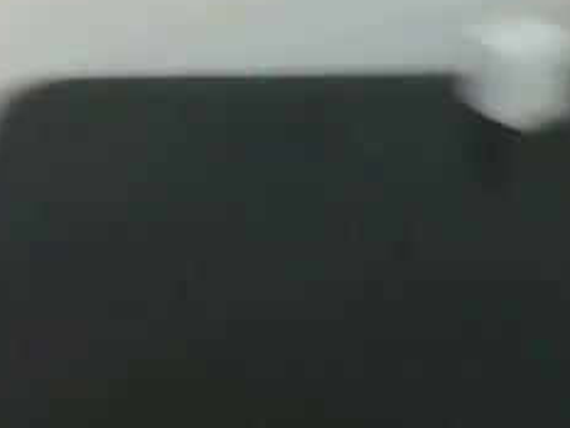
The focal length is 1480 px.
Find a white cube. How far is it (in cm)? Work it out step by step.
Position in the image: (522, 60)
Endpoints: (520, 18), (520, 129)
Span in pixels = 129 - 18 = 111 px
True span ~ 4.8 cm
Distance from the camera = focal length * true span / span in pixels = 1480 * 4.8 / 111 = 64.0 cm
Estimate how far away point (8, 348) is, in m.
0.493
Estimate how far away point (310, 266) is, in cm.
54.0
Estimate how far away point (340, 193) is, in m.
0.588
